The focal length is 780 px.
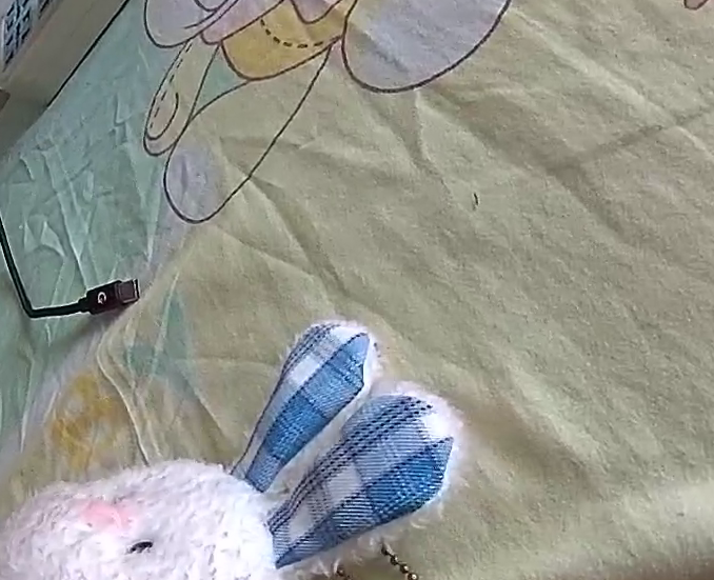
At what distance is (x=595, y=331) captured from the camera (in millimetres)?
161

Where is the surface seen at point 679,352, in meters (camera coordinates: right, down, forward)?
(0.064, 0.010, 0.147)

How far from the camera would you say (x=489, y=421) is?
17.0 centimetres

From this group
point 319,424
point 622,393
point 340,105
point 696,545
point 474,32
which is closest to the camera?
point 696,545

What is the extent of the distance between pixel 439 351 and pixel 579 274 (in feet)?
0.127

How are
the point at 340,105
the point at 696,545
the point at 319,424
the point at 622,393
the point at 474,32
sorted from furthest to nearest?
the point at 340,105
the point at 474,32
the point at 319,424
the point at 622,393
the point at 696,545

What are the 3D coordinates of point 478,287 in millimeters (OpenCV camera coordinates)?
(29, -1, 185)

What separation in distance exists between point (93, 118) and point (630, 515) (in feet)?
1.058

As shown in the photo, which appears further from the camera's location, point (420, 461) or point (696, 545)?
point (420, 461)

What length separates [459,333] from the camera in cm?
18.4

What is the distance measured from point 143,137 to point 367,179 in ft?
0.472

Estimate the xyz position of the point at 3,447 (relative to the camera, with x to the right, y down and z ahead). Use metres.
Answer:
(-0.157, 0.069, 0.321)

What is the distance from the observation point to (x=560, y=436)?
15.7cm

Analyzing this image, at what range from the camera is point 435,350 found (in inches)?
7.36

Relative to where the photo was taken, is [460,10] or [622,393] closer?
[622,393]

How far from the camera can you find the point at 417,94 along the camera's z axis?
0.223 meters

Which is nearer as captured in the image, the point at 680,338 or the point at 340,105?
the point at 680,338

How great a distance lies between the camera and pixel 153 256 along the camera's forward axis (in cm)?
29.0

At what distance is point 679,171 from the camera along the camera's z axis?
0.160 metres

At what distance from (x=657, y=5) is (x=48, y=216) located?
301 mm

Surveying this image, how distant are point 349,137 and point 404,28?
4.0 centimetres

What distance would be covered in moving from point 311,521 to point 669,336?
0.085 metres

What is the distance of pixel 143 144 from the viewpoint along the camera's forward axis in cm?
32.5
